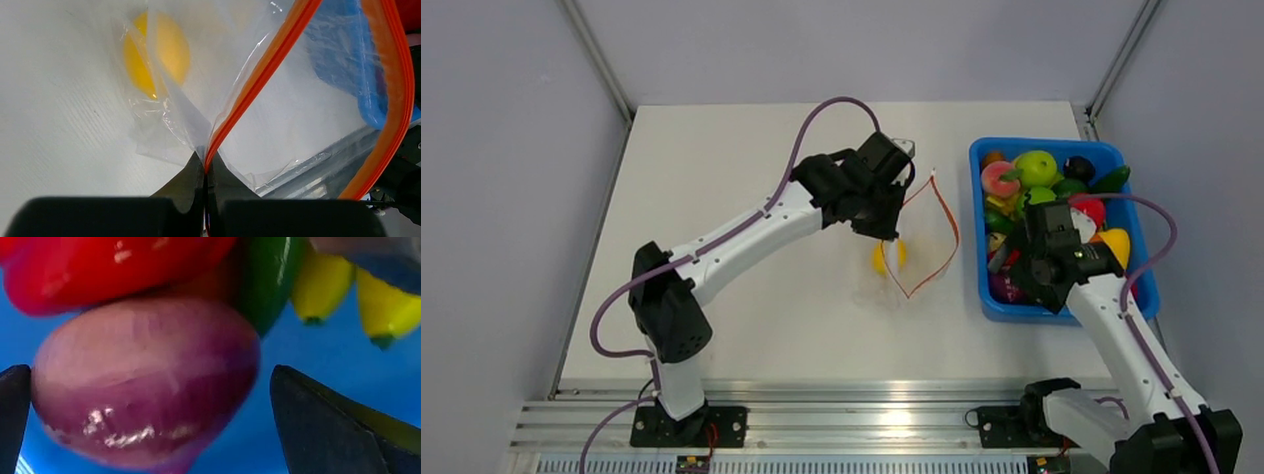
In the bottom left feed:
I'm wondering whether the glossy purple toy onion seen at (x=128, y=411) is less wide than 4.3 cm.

No

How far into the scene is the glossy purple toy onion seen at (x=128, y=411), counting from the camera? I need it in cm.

12.1 cm, roughly.

